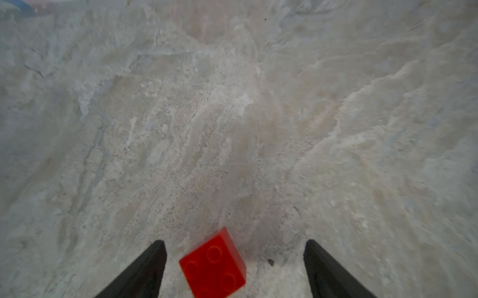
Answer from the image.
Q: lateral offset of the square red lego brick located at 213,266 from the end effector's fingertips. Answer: 1.3 cm to the left
